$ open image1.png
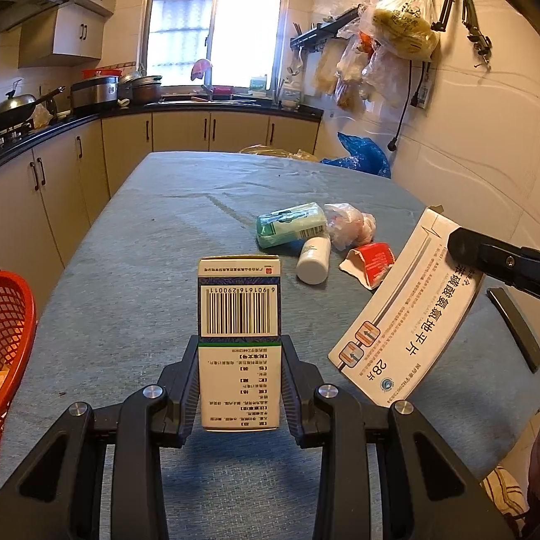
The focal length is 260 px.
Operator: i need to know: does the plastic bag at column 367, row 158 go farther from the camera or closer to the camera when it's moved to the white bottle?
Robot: closer
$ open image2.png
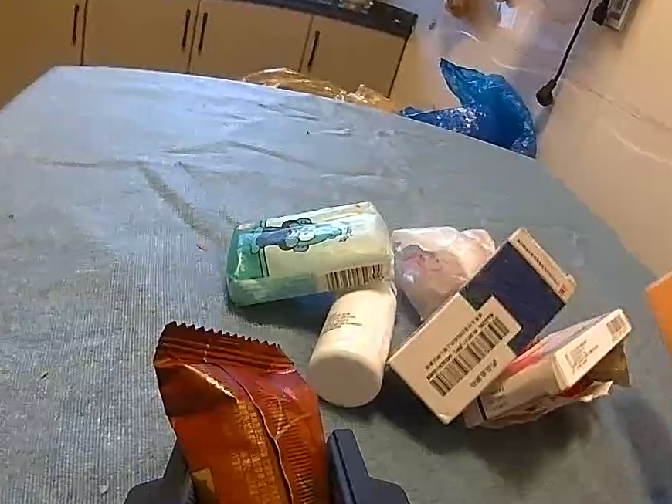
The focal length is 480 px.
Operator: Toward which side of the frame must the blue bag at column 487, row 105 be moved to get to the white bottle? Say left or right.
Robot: left
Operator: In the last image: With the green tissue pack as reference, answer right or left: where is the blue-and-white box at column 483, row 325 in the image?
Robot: right
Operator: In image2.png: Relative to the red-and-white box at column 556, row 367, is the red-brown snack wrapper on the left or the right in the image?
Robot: left
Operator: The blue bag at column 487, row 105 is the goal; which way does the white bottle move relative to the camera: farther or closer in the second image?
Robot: farther
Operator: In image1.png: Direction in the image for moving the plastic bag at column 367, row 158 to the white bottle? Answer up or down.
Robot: down
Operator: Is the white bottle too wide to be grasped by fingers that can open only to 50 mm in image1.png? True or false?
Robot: false
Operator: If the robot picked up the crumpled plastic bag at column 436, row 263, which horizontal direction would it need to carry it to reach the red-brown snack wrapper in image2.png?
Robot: left
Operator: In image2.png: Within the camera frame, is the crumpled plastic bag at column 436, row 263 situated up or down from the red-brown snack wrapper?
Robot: up
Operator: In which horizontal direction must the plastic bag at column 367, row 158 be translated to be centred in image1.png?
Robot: left
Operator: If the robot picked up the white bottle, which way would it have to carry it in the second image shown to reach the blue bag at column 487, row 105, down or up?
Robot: up
